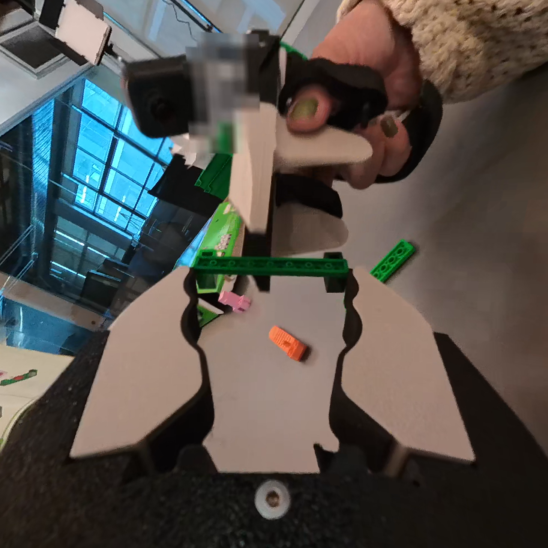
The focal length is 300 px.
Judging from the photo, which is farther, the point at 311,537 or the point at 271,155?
the point at 271,155

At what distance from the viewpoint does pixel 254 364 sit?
323mm

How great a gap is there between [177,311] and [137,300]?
0.054 ft

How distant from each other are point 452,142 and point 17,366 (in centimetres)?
63.7

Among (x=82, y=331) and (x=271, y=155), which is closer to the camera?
(x=271, y=155)

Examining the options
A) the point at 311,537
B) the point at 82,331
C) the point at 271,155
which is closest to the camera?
the point at 311,537

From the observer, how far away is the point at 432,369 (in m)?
0.08

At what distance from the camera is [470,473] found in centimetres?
5.6

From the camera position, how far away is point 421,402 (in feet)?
0.23

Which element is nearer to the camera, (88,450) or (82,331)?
(88,450)

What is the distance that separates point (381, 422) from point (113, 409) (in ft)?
0.19

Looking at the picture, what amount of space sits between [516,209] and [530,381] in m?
0.10

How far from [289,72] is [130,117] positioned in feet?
16.57

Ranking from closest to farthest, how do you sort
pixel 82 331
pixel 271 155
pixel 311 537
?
pixel 311 537
pixel 271 155
pixel 82 331

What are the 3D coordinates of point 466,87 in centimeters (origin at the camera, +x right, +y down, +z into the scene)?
(11.7, -11.4, 19.3)

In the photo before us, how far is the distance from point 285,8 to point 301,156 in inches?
168.36

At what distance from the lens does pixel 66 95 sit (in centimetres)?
393.4

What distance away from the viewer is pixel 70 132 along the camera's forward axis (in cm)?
434.6

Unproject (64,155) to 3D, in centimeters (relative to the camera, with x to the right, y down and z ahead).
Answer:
(-311.4, -174.3, 453.4)

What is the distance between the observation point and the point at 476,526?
0.05 metres

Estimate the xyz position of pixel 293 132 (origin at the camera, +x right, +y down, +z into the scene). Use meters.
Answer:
(0.008, -0.060, 0.133)

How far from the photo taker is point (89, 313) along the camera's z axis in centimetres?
366.8

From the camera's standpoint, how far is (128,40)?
373.1 cm
